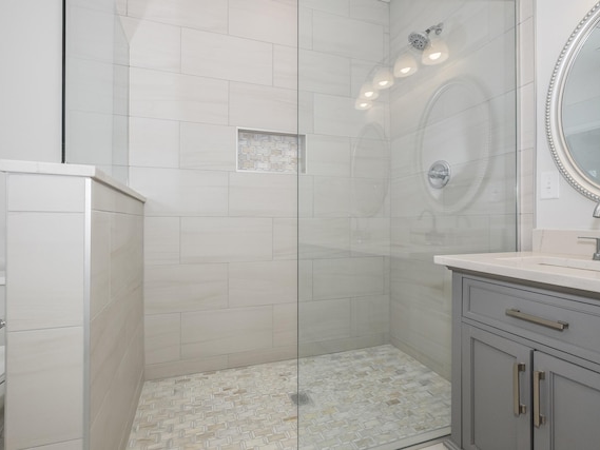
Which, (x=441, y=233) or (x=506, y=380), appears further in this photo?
(x=441, y=233)

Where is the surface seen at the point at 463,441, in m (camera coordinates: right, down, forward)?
(0.68, 0.90, 1.30)

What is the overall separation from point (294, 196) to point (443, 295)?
3.96 feet

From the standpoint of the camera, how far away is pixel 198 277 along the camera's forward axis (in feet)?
6.83

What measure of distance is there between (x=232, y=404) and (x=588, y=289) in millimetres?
1670

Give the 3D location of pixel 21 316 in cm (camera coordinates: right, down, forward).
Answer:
(-76, 25, 81)

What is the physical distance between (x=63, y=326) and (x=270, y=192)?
1.55 metres

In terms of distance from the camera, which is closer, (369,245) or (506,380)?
(506,380)

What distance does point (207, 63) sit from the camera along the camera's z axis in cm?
208

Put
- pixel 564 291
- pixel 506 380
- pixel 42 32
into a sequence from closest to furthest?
1. pixel 564 291
2. pixel 506 380
3. pixel 42 32

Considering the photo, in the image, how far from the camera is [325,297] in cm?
140

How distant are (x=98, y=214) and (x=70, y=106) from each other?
39.7 inches

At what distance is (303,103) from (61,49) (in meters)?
1.50

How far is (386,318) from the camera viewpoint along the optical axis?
4.72ft

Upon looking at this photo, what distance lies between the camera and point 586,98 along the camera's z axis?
1377 mm

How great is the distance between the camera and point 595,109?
1.35 m

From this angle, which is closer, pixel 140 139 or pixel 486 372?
pixel 486 372

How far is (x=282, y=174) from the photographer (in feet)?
7.42

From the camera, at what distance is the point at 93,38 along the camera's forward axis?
1544mm

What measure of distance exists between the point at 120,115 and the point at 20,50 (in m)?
0.59

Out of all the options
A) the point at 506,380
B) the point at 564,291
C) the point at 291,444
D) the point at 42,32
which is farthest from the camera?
the point at 42,32

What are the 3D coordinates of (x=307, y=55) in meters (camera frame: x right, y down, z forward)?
(0.03, -0.80, 1.45)

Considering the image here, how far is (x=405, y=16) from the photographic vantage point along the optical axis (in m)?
1.49
